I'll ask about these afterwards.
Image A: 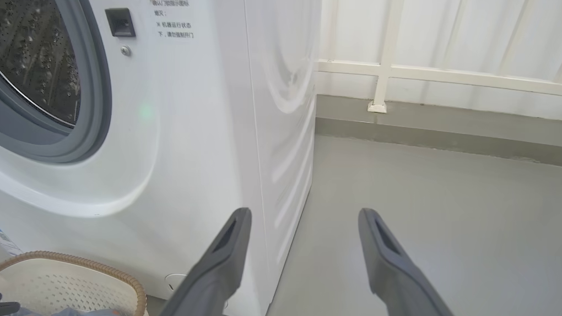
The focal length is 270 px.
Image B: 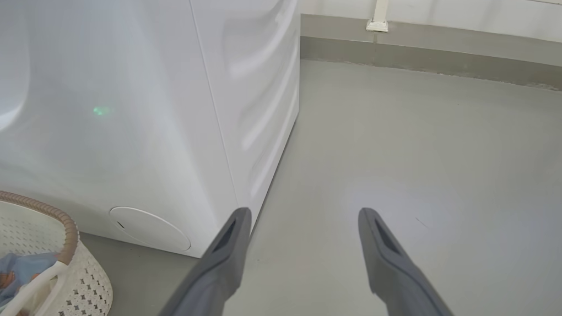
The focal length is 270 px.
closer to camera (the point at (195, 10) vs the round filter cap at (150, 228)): The point at (195, 10).
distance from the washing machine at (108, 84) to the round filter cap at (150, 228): 0.209 m.
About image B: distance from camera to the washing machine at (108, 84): 0.192 m.
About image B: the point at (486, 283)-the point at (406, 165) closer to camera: The point at (486, 283).
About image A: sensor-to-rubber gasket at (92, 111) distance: 0.285 m.
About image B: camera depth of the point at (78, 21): 0.164 m.
